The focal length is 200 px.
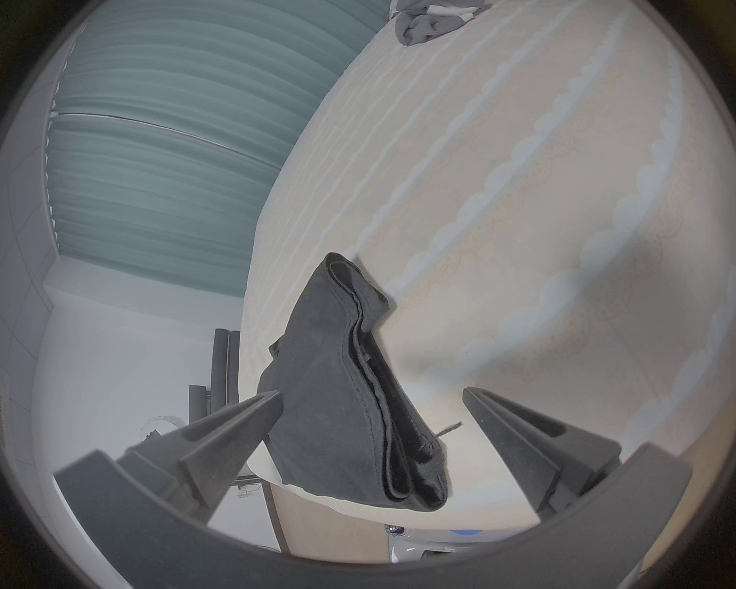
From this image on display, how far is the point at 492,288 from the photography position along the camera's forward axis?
0.101 meters

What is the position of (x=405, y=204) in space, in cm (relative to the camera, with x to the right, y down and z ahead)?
(3.4, -8.2, 16.8)

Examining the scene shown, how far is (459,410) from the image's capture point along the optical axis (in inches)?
3.91

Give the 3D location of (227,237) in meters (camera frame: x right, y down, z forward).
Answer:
(-1.301, -0.542, 1.573)

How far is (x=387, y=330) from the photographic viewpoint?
0.509ft

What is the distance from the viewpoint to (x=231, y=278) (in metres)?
1.944

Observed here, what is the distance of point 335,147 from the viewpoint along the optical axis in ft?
1.146

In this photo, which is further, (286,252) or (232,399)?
(232,399)

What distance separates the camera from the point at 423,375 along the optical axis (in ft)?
0.403

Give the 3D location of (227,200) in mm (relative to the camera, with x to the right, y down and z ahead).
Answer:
(-1142, -777, 1322)

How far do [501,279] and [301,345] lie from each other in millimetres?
211

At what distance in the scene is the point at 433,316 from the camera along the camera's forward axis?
12.8 cm

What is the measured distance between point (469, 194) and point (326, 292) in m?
0.153

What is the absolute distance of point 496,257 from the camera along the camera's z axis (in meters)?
0.102

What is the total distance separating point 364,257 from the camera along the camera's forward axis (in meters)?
0.200

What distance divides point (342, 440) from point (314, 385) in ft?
0.212

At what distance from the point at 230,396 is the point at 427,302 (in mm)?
2228

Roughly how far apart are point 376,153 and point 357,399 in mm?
276

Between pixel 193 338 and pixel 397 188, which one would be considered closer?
pixel 397 188

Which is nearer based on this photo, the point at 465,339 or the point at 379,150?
the point at 465,339

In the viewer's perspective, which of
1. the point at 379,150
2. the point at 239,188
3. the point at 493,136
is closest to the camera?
the point at 493,136

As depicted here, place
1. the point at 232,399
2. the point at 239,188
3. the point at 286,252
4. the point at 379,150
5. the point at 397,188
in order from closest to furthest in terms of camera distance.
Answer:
the point at 397,188 < the point at 379,150 < the point at 286,252 < the point at 239,188 < the point at 232,399

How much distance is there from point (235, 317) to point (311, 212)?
226.0 centimetres
